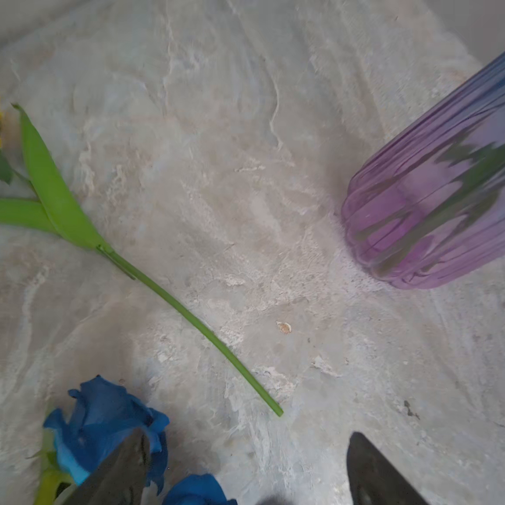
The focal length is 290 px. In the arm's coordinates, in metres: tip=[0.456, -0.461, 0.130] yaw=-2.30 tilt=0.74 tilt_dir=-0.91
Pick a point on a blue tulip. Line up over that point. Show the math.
Blue tulip: pixel (108, 422)
Going straight down, the gripper lands at: (222, 393)
Gap right in the image ≈ -0.063 m
Gap up in the image ≈ -0.008 m
Image right, in the arm's axes = (cos(yaw), sin(yaw)) = (cos(-2.30), sin(-2.30)) = (-0.666, -0.746)
Image up, in the arm's axes = (-sin(yaw), cos(yaw)) = (0.746, -0.666)
Move = gap right × image right + gap up × image up = -0.063 × (-0.666, -0.746) + (-0.008) × (0.746, -0.666) = (0.036, 0.052) m
Target = tip + move = (0.456, -0.461) + (0.036, 0.052) = (0.492, -0.409) m
Length of the move = √(0.036² + 0.052²) = 0.063 m
Lined up already (within 0.02 m)? 0.063 ≥ 0.02, so no
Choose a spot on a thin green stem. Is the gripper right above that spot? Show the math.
Thin green stem: pixel (119, 261)
Going straight down, the gripper lands at: (222, 393)
Gap right in the image ≈ -0.077 m
Gap up in the image ≈ 0.086 m
Image right, in the arm's axes = (cos(yaw), sin(yaw)) = (cos(-2.30), sin(-2.30)) = (-0.666, -0.746)
Image up, in the arm's axes = (-sin(yaw), cos(yaw)) = (0.746, -0.666)
Move = gap right × image right + gap up × image up = -0.077 × (-0.666, -0.746) + 0.086 × (0.746, -0.666) = (0.115, 0.000) m
Target = tip + move = (0.456, -0.461) + (0.115, 0.000) = (0.571, -0.461) m
Length of the move = √(0.115² + 0.000²) = 0.115 m
Lined up (within 0.02 m)? 0.115 ≥ 0.02, so no
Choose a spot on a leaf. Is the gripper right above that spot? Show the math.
Leaf: pixel (20, 212)
Going straight down, the gripper lands at: (222, 393)
Gap right in the image ≈ -0.144 m
Gap up in the image ≈ 0.115 m
Image right, in the arm's axes = (cos(yaw), sin(yaw)) = (cos(-2.30), sin(-2.30)) = (-0.666, -0.746)
Image up, in the arm's axes = (-sin(yaw), cos(yaw)) = (0.746, -0.666)
Move = gap right × image right + gap up × image up = -0.144 × (-0.666, -0.746) + 0.115 × (0.746, -0.666) = (0.182, 0.031) m
Target = tip + move = (0.456, -0.461) + (0.182, 0.031) = (0.638, -0.430) m
Length of the move = √(0.182² + 0.031²) = 0.185 m
Lined up (within 0.02 m)? 0.185 ≥ 0.02, so no
